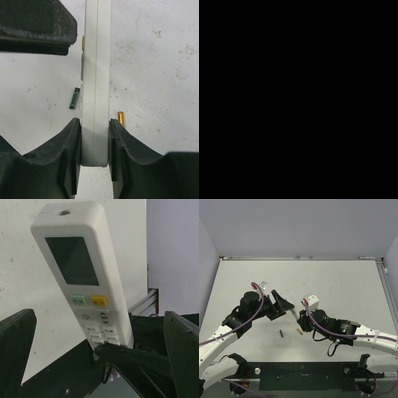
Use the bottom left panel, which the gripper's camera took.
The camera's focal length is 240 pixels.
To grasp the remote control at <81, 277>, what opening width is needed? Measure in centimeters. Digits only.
3.8
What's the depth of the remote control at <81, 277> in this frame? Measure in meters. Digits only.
0.141
